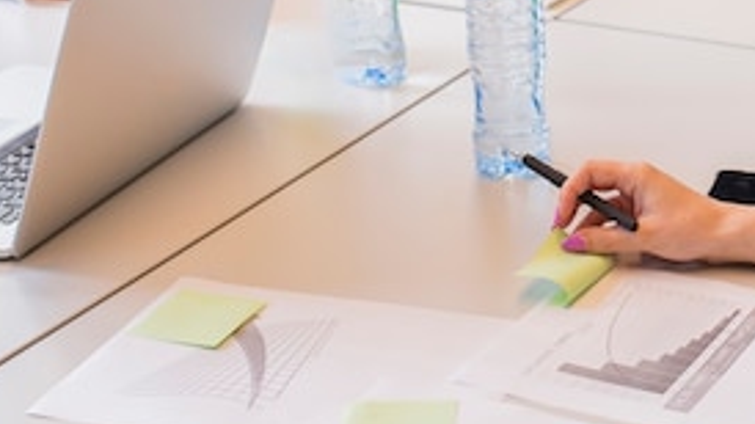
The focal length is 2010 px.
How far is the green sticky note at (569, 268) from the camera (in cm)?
160.7
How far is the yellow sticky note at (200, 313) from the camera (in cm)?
156.4
